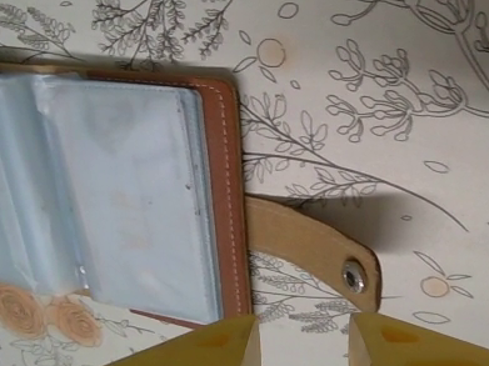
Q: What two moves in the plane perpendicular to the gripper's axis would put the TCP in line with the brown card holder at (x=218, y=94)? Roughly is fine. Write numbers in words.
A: twenty-six millimetres left, twenty-three millimetres up
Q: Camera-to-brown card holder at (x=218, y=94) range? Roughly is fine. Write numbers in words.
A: one hundred fifty-two millimetres
